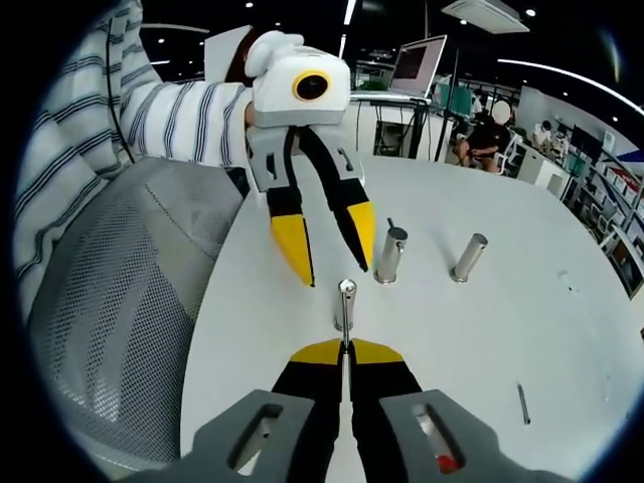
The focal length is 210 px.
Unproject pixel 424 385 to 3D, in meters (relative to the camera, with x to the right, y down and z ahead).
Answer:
(0.077, 0.122, 0.145)

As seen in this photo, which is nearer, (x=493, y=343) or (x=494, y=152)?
(x=493, y=343)

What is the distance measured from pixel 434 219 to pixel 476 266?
0.353 ft

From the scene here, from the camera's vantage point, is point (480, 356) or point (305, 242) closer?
point (305, 242)

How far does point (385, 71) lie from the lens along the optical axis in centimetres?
368.1

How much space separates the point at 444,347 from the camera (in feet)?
0.561

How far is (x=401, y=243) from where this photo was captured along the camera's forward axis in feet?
0.616

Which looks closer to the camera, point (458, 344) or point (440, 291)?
point (458, 344)

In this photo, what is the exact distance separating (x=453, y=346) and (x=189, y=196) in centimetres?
38.6

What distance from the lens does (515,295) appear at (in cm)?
21.1

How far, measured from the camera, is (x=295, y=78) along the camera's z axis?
11.0cm

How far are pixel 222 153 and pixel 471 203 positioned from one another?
1.483ft

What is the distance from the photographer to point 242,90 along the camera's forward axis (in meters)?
0.176

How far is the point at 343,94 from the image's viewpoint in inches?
5.16

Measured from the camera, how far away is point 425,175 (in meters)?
0.458

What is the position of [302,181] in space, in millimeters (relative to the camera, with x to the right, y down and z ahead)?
(-65, -127, 403)

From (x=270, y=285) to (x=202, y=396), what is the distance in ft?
0.462

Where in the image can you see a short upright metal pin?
(347, 301)
